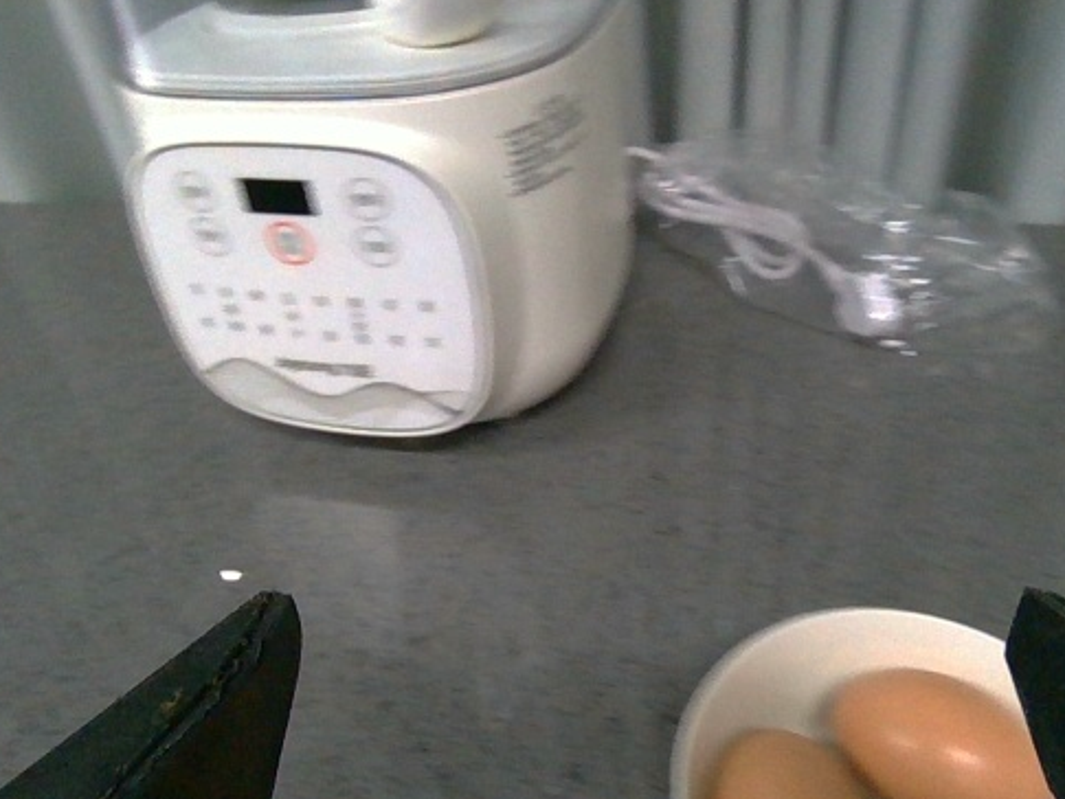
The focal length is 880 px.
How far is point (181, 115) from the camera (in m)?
0.328
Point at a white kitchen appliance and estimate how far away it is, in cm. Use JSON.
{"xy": [376, 185], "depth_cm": 31.6}
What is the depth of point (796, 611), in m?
0.321
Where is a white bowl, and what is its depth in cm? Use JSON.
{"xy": [776, 679], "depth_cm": 25.2}
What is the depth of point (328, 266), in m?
0.341
